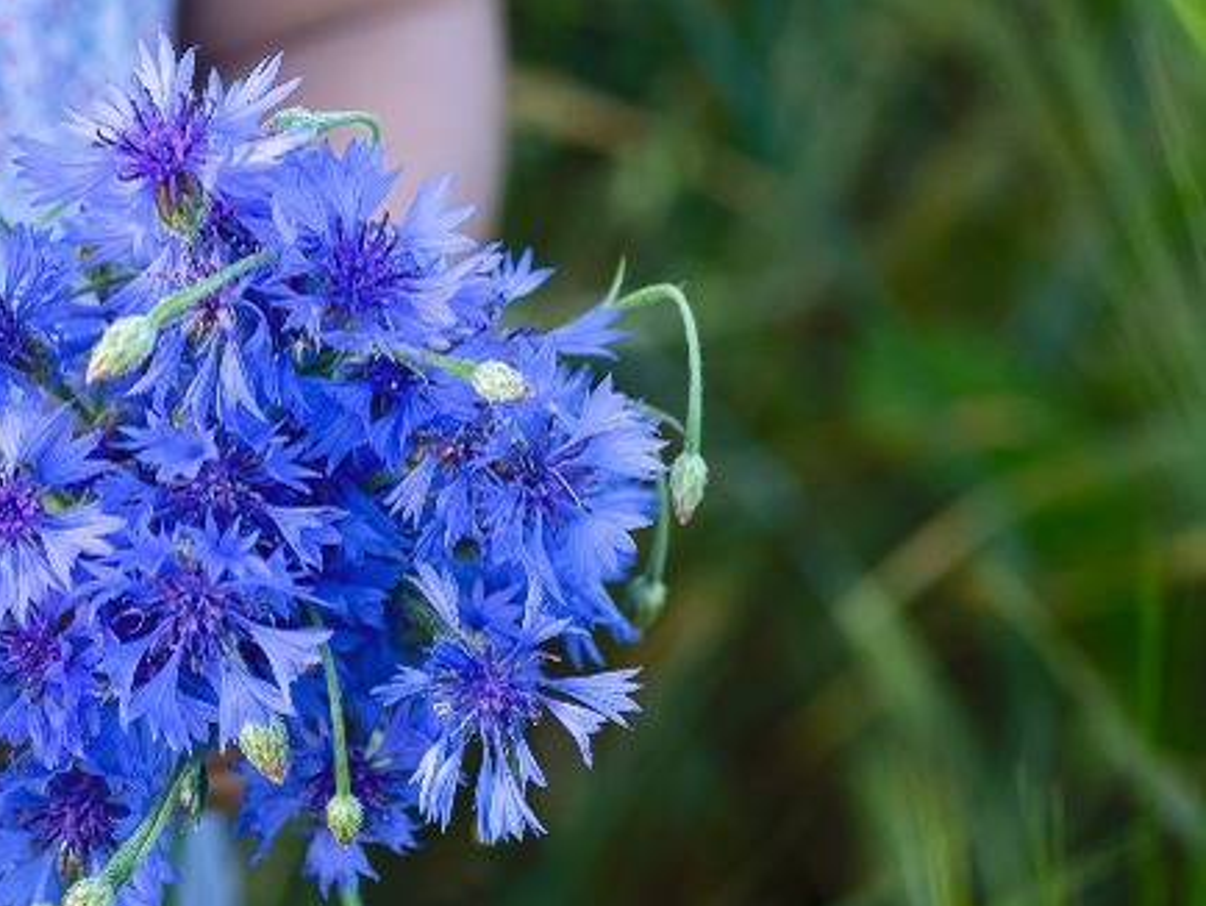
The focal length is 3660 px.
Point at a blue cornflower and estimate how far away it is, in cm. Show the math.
Location: (546, 490)
Opposite edges: (404, 479), (654, 501)
Size in pixels = sqrt((654 - 404)^2 + (501 - 479)^2) = 251 px
True size: about 4.1 cm
Distance = focal length * true size / size in pixels = 3660 * 4.1 / 251 = 59.8 cm
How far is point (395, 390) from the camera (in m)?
0.584
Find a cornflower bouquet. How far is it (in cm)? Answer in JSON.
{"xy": [193, 504], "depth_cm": 57.4}
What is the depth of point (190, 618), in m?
0.572
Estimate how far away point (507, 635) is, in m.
0.592
